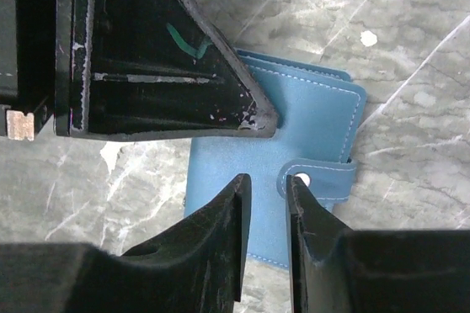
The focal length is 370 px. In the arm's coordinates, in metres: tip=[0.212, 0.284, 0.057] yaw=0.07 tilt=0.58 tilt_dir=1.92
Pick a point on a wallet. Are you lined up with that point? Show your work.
Wallet: pixel (313, 93)
Going straight down, the gripper lands at: (281, 158)
Error right in the picture ≈ 0.014 m
Error up in the picture ≈ 0.031 m
Picture right, in the arm's axes = (cos(yaw), sin(yaw)) = (cos(0.07), sin(0.07)) = (0.998, 0.070)
Picture up, in the arm's axes = (-sin(yaw), cos(yaw)) = (-0.070, 0.998)
Move = error right · picture right + error up · picture up = 0.014 · (0.998, 0.070) + 0.031 · (-0.070, 0.998) = (0.012, 0.032) m
Goal = tip + move = (0.212, 0.284) + (0.012, 0.032) = (0.224, 0.316) m
Distance to move = √(0.012² + 0.032²) = 0.034 m
Lined up (within 0.02 m)? 0.034 ≥ 0.02, so no
